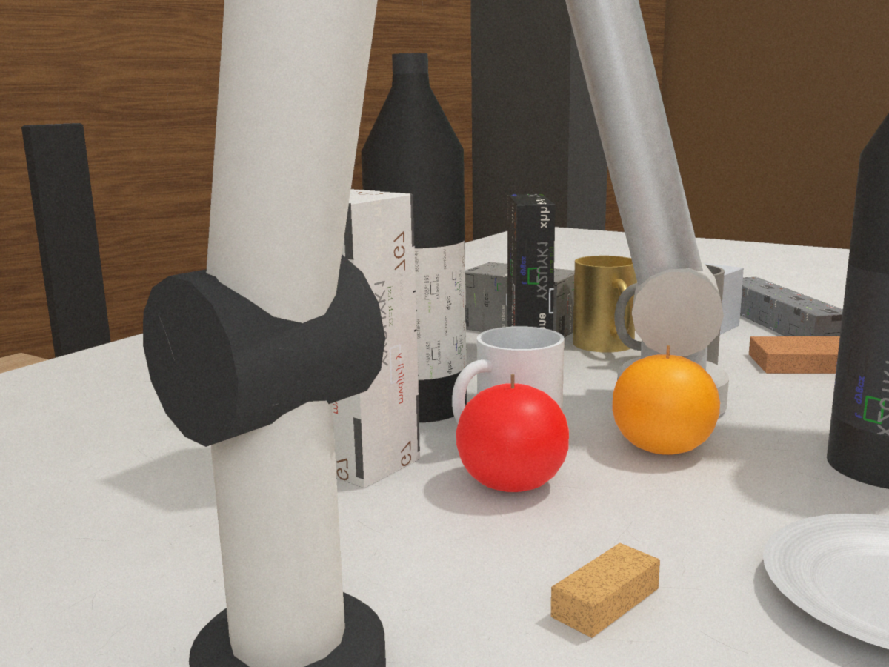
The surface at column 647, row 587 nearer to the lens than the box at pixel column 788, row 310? yes
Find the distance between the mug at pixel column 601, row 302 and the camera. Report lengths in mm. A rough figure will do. The mug at pixel column 601, row 302 sits about 934 millimeters away.
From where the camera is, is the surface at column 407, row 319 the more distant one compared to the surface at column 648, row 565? yes
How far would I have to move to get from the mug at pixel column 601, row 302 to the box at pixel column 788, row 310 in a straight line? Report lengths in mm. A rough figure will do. About 230 millimeters, straight-line.
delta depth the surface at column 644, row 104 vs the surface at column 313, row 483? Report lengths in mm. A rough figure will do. My estimate is 334 millimeters.
